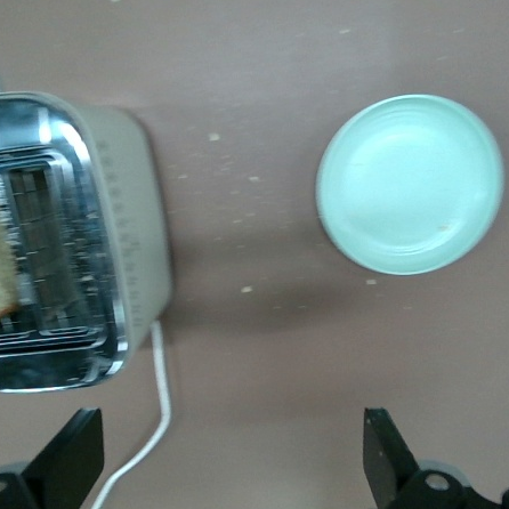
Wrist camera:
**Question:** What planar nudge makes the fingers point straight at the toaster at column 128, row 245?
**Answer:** Left: 4.2 in, then up: 1.8 in.

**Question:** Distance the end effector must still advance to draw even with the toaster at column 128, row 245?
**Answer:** Approx. 8.9 in.

